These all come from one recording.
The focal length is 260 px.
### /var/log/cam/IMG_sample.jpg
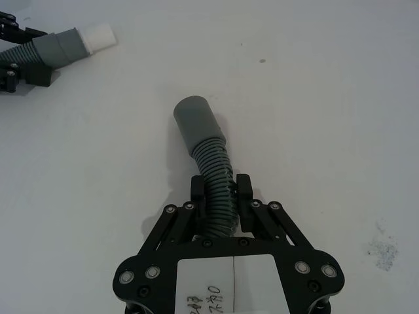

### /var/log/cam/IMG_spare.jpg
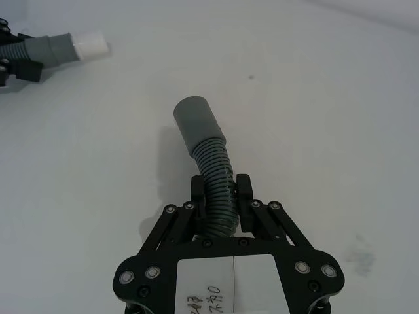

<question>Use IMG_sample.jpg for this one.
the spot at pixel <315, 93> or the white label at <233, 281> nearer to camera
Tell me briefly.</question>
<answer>The white label at <233, 281>, I think.</answer>
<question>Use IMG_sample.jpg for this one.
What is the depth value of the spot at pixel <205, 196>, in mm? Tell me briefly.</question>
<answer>164 millimeters, roughly.</answer>
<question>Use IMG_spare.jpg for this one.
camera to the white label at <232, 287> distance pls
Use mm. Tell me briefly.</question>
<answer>Somewhere near 96 millimeters.</answer>
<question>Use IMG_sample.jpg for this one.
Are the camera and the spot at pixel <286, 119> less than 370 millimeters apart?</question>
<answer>Yes</answer>
